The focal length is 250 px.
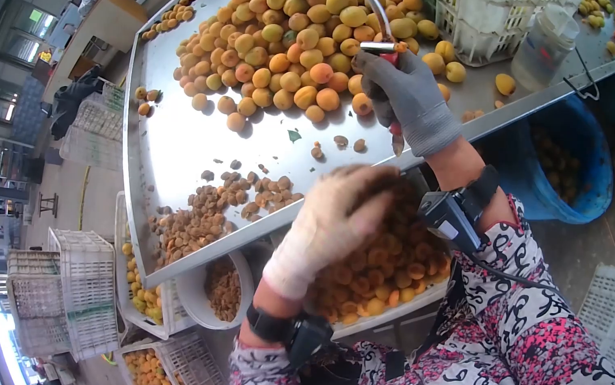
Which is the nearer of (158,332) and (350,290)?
(350,290)

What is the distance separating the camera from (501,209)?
188 millimetres

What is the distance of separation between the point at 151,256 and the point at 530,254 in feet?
2.357

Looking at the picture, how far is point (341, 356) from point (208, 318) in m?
0.475

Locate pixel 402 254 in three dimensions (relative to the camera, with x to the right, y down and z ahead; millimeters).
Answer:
(191, 124, 464)

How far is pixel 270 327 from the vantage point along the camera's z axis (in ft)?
0.801

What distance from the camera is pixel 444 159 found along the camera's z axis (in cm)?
21.1

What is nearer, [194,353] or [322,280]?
[322,280]

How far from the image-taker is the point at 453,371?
0.645 feet

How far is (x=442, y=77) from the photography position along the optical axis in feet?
1.230

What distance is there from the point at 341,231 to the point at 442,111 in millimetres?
144

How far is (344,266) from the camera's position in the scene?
48.1cm

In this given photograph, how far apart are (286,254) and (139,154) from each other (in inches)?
23.32

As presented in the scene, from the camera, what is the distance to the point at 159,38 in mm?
714

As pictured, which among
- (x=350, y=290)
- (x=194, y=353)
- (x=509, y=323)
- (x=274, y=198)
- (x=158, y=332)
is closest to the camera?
(x=509, y=323)

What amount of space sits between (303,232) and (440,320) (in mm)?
277

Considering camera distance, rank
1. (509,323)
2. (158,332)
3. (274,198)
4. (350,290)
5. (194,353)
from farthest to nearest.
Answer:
1. (194,353)
2. (158,332)
3. (350,290)
4. (274,198)
5. (509,323)

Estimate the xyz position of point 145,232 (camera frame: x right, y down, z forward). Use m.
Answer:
(-0.405, 0.092, 0.518)

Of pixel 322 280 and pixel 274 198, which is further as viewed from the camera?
pixel 322 280

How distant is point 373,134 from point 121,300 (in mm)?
1066

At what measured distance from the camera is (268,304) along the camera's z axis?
0.796 ft

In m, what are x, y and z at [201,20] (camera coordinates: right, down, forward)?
(-0.378, -0.618, 0.668)

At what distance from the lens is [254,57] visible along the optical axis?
0.428 metres
